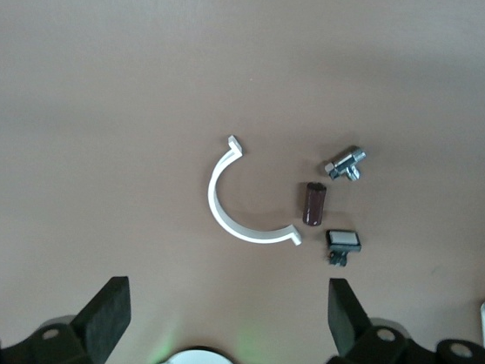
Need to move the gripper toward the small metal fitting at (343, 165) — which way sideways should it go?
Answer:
right
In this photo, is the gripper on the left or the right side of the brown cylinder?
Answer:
left
